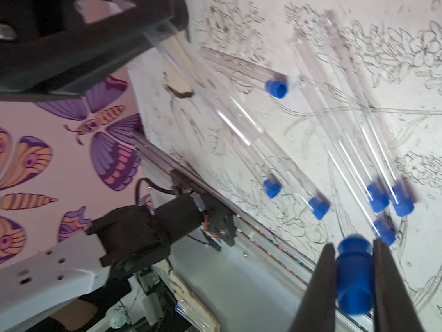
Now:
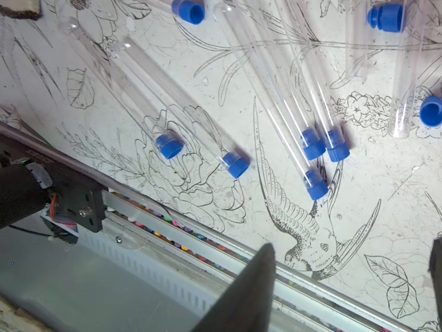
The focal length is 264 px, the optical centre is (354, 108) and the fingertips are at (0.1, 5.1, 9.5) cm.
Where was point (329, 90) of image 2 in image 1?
[388, 149]
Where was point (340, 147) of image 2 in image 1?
[405, 202]
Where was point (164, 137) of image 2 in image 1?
[268, 181]
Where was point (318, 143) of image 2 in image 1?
[382, 197]
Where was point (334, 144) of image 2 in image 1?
[398, 199]
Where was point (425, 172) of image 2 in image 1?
out of view
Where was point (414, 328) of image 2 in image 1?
out of view
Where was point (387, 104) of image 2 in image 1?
out of view
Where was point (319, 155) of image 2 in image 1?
[385, 206]
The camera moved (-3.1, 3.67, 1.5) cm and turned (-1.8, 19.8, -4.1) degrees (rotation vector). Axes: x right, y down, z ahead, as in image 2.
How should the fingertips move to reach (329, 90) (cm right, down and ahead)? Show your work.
Same point in image 1: (388, 149)
Lens distortion: small, but non-square pixels can throw off triangulation
Depth by eye: about 19.9 cm
Right of the camera = (x - centre x) * depth / focal length = (329 - 354) * 19.9 / 264 = -1.9 cm
Down from the camera = (y - centre y) * depth / focal length = (90 - 108) * 19.9 / 264 = -1.4 cm
Offset = (right, down, depth) - fingertips = (-1.9, -1.4, 19.9) - (0.1, 5.1, 9.5) = (-2.0, -6.5, 10.4) cm
Is that point where the fingertips would close? no
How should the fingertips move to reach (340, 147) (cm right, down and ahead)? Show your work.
Same point in image 1: (405, 202)
Lens distortion: small, but non-square pixels can throw off triangulation
Depth by eye: about 20.0 cm
Right of the camera: about -1.1 cm
Down from the camera: about 2.7 cm
Offset = (right, down, depth) - fingertips = (-1.1, 2.7, 20.0) - (0.1, 5.1, 9.5) = (-1.2, -2.4, 10.5) cm
Is that point where the fingertips would close? no
